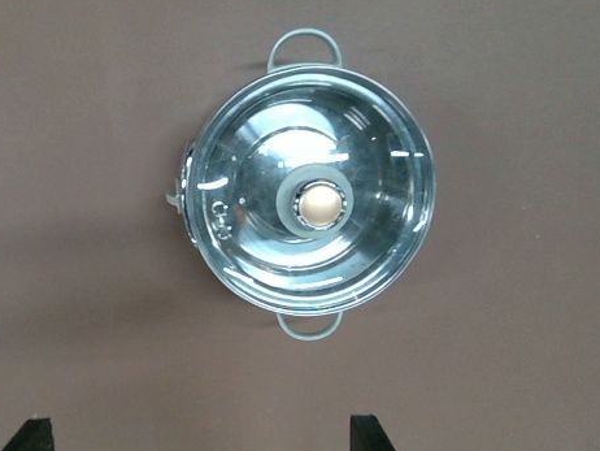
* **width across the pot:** 24.2 centimetres
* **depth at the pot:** 43.5 centimetres
